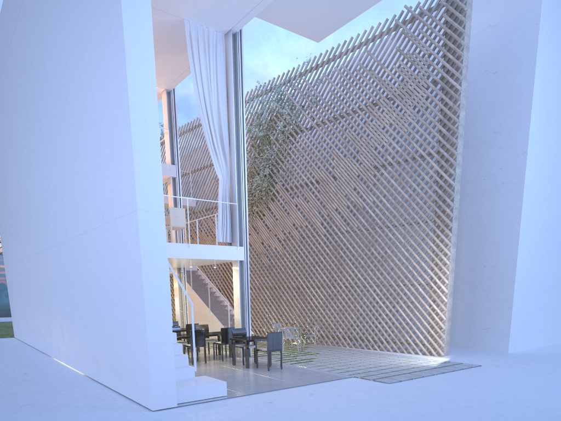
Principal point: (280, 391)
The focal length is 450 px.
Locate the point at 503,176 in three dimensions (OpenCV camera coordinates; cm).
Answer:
(288, -277, 582)

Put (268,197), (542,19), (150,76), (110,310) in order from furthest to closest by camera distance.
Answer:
(268,197)
(542,19)
(110,310)
(150,76)

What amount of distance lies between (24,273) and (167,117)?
3267 mm

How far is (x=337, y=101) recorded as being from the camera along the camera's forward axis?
6374 millimetres

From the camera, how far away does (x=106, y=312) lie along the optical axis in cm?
387

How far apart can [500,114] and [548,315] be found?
2803 millimetres

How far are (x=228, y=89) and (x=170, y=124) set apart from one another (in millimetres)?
1845

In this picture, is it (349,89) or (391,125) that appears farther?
(349,89)

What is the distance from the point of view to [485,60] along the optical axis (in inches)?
228

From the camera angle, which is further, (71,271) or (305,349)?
(305,349)

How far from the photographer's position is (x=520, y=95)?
5518mm

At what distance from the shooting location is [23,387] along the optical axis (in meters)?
4.22

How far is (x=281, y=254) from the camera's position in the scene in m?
7.57

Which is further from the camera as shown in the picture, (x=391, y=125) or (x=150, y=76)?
(x=391, y=125)

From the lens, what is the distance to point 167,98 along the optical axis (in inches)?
262

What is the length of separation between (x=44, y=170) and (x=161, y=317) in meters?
3.19

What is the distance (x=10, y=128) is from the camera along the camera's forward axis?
20.8ft

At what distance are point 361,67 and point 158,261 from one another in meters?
4.87

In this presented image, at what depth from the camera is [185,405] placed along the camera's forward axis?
3459 mm

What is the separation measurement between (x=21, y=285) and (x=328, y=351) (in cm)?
527

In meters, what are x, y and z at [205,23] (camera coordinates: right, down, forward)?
(-0.82, -4.06, 4.97)

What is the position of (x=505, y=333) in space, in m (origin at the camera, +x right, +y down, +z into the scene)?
(3.04, -0.79, 6.07)

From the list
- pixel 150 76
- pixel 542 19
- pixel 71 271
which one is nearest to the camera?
pixel 150 76
